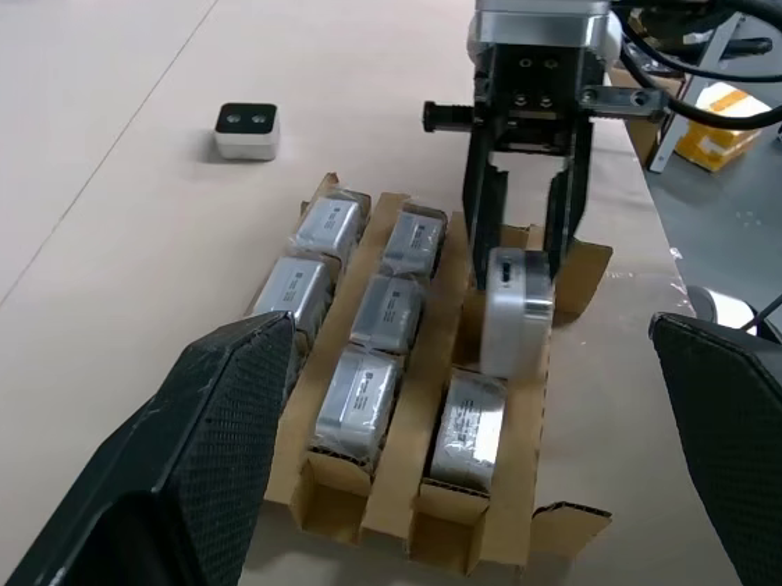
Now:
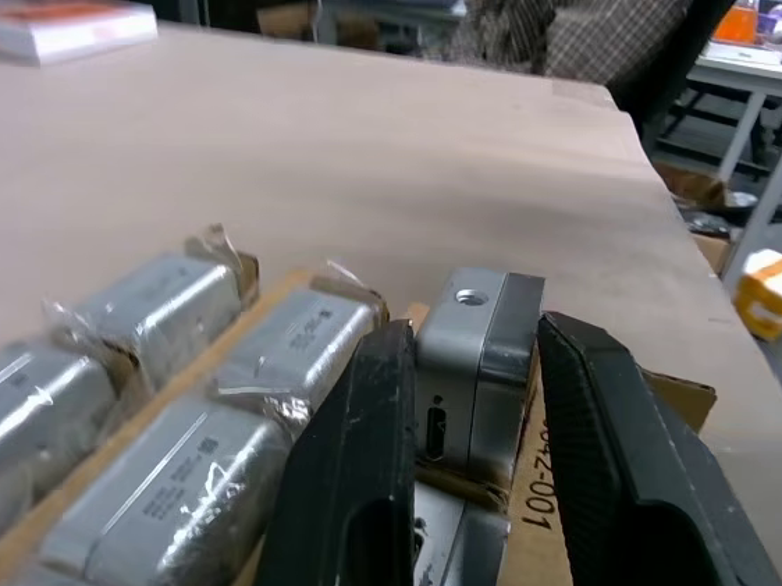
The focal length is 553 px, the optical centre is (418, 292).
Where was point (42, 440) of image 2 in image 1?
[319, 300]
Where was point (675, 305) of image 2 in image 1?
[609, 185]
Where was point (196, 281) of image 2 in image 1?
[347, 214]
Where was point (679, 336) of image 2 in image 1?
[609, 207]
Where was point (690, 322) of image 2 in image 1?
[617, 197]
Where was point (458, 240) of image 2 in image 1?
[464, 148]
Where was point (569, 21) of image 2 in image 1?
out of view
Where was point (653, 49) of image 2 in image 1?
out of view
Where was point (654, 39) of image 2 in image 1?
out of view
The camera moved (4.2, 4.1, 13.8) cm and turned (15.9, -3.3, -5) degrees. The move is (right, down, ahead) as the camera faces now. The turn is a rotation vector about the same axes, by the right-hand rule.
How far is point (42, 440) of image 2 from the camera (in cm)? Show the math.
In image 1: (319, 300)
Lens distortion: small
Without the rotation = (319, 300) rotated by (-15.9, 3.3, 5) degrees = (341, 449)
Shift in x = 341 − 42 = 299 px
Pixels from centre = 341 − 418 = -77 px
Depth = (focal length × move right − pixels from centre × move ahead) / shift = (553 × 4.2 − (-77) × 13.8) / 299 = (2322.6 − (-1062.6)) / 299 = 3385.2 / 299 = 11.3 cm
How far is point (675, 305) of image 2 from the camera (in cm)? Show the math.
In image 1: (609, 185)
Lens distortion: small
Without the rotation = (609, 185) rotated by (-15.9, 3.3, 5) degrees = (645, 358)
Shift in y = 358 − 305 = 53 px
Pixels from centre = 358 − 292 = 66 px
Depth = (focal length × move down − pixels from centre × move ahead) / shift = (553 × 4.1 − 66 × 13.8) / 53 = (2267.3 − 910.8) / 53 = 1356.5 / 53 = 25.6 cm
